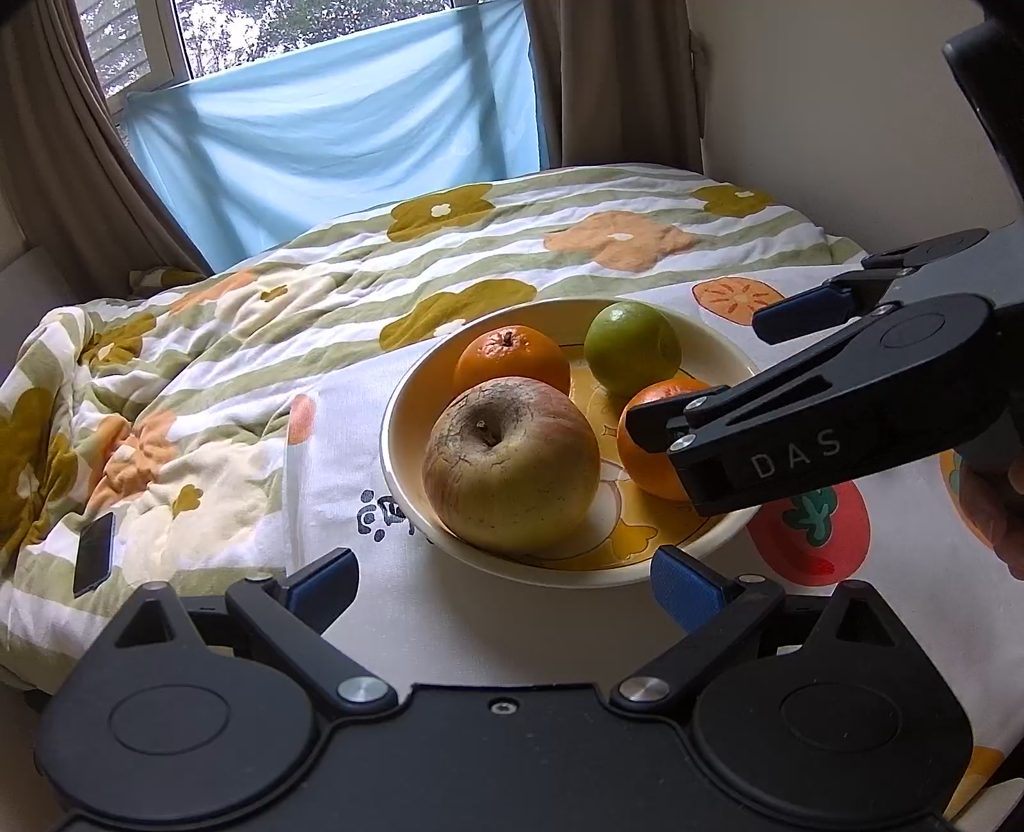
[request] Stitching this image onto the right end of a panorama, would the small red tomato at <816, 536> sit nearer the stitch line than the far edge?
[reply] No
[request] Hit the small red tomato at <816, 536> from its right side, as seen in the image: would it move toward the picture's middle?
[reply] Yes
